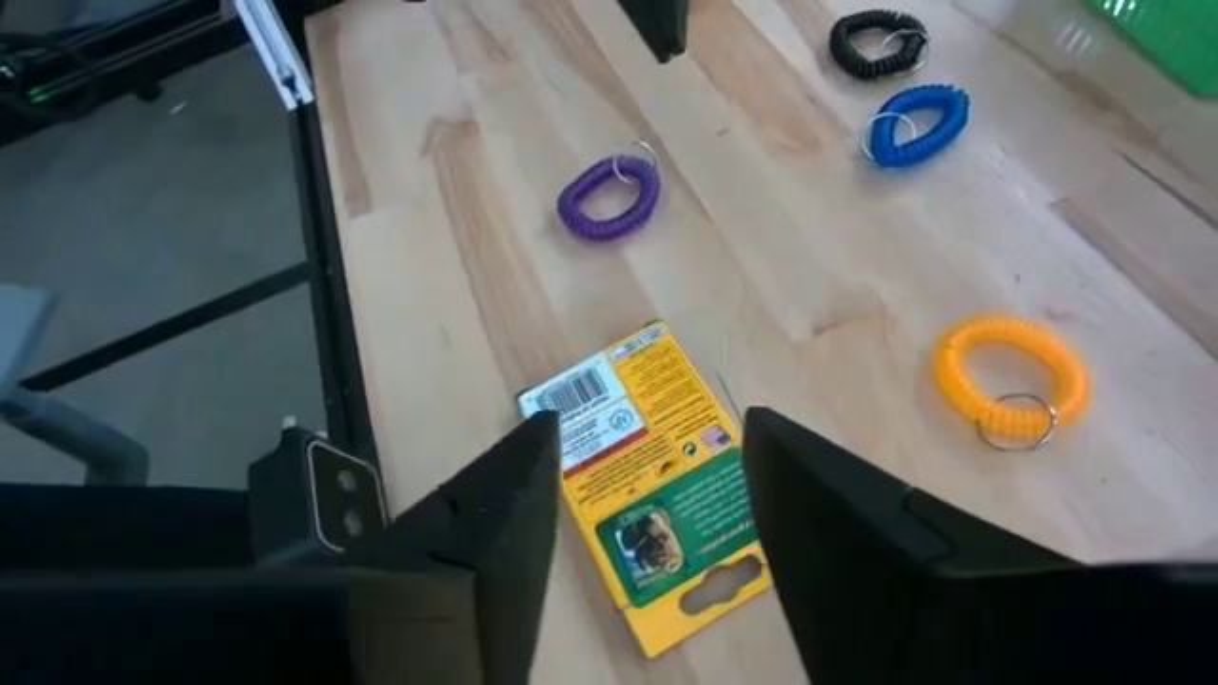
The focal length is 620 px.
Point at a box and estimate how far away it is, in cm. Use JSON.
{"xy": [653, 474], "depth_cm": 23.9}
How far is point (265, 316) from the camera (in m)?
1.377
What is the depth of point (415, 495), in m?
0.265
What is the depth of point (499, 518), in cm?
6.8
